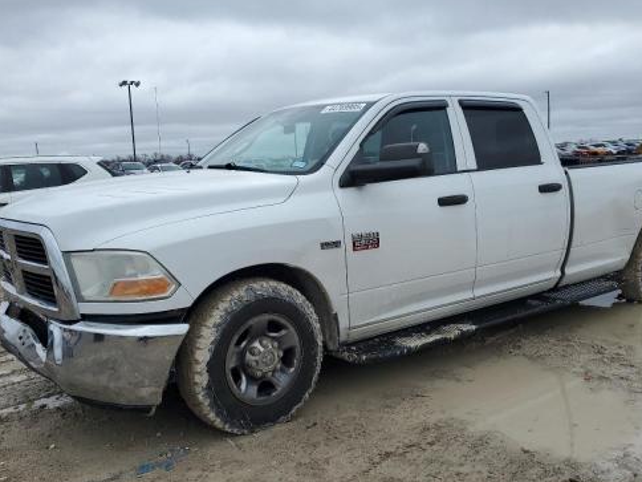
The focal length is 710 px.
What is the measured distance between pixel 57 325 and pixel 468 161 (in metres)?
2.82

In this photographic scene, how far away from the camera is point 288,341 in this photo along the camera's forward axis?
393cm

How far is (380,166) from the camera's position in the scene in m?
4.11

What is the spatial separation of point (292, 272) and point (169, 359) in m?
0.91

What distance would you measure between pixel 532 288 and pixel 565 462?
2.08 metres

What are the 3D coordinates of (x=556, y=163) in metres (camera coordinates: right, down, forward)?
(1.84, -0.60, 5.45)

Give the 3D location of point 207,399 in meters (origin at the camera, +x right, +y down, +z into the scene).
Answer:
(-0.59, 0.82, 3.67)

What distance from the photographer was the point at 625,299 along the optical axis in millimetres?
6738

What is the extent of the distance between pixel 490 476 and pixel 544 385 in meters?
1.37

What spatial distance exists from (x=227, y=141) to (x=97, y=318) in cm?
224

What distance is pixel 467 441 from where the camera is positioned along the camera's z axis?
371 cm

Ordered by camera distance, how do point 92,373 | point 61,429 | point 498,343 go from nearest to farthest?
point 92,373, point 61,429, point 498,343

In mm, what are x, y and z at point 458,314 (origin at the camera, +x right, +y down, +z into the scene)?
(968, 514, 4916)

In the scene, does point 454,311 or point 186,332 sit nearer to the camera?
point 186,332

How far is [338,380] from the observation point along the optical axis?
15.7 ft

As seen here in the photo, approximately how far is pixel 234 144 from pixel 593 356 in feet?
10.1

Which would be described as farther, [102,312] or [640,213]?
[640,213]

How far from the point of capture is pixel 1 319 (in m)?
4.27

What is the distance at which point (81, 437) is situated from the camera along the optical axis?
402cm

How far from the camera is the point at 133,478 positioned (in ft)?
11.5

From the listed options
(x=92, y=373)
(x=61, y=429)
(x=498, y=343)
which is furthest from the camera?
(x=498, y=343)

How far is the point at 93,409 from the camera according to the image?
4.38m

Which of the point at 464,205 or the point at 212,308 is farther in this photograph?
the point at 464,205
